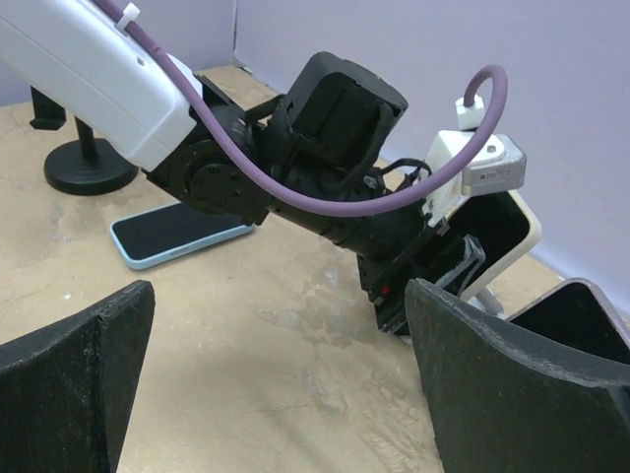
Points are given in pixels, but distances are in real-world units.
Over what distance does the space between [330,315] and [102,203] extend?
0.979ft

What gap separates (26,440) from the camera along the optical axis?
0.234 ft

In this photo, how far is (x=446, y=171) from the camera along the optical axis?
25.5cm

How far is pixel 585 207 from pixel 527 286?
11.6 cm

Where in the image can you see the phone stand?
[90,168]

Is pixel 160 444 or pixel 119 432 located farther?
pixel 160 444

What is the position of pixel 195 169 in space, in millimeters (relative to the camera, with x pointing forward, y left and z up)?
(263, 75, 41)

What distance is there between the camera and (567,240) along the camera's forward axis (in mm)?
548

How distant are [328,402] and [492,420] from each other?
288 millimetres

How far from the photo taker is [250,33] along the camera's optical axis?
32.42 inches

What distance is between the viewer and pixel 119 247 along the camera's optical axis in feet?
1.407

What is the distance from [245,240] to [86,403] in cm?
39.4

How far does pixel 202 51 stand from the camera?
2.716 feet

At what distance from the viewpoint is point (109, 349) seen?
10.7 centimetres

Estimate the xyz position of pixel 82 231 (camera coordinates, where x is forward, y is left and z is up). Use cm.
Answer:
(45.2, 25.7, 0.6)

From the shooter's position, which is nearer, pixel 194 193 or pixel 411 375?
pixel 194 193

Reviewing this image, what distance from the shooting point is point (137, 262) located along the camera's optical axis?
418mm
